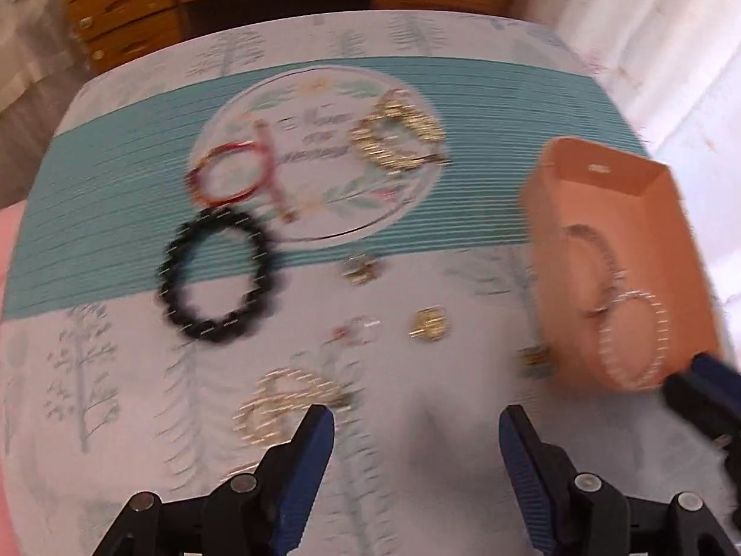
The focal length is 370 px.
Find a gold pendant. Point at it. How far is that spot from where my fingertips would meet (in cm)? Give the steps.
Where the fingertips would meet: at (416, 406), depth: about 13.1 cm
Gold pendant: at (429, 323), depth: about 21.3 cm
Forward = object depth - fingertip depth = 21.3 - 13.1 = 8.2 cm
Right of the fingertips: about 0.7 cm
Down from the fingertips: about -2.8 cm
Distance = sqrt(forward^2 + right^2 + down^2) = sqrt(8.2^2 + 0.7^2 + (-2.8)^2) = 8.7 cm
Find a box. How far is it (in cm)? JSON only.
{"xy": [636, 224], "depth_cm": 26.5}
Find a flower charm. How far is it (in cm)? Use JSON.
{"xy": [362, 269], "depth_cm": 22.1}
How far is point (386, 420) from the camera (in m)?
0.194
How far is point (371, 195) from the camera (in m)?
0.241
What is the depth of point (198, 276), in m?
0.206
